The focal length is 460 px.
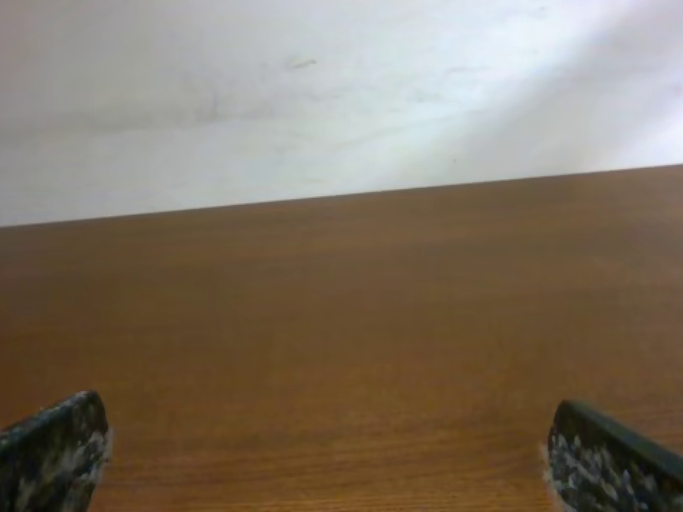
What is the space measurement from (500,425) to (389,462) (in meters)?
0.07

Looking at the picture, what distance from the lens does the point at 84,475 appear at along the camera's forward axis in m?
0.09

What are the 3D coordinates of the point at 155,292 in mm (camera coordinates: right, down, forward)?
(-187, 37, 462)

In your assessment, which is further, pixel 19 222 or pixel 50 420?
pixel 19 222

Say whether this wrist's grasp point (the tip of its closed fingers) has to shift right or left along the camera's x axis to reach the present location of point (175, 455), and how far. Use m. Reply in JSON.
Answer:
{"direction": "left", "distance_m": 0.104}

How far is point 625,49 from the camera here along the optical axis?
0.54 m

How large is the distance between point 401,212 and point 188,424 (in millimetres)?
350

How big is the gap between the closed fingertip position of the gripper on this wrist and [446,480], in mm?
199

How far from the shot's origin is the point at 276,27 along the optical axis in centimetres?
52.8

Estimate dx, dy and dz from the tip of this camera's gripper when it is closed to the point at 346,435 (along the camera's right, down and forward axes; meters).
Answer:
(0.005, 0.080, 0.198)

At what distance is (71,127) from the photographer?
23.00 inches

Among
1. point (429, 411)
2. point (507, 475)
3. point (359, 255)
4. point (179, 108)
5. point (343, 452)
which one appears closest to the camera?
point (507, 475)

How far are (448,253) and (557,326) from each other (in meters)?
0.14

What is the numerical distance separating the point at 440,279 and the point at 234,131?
330mm

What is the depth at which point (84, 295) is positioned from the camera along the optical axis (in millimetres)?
469

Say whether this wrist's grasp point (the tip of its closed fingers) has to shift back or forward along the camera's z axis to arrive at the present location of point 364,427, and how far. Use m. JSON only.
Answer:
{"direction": "forward", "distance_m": 0.202}

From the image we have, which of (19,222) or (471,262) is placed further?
(19,222)

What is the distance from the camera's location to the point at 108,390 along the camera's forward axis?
34.7 cm

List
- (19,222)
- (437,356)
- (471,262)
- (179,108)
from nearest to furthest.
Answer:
(437,356), (471,262), (179,108), (19,222)

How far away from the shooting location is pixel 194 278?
1.572 ft

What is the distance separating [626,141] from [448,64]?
10.11 inches

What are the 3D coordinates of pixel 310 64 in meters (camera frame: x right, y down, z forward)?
(-0.036, -0.227, 0.548)

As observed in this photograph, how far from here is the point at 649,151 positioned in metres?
0.60

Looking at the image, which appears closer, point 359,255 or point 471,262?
point 471,262

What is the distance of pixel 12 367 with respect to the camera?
38.1 cm

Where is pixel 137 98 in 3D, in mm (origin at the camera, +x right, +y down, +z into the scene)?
(-253, -195, 567)
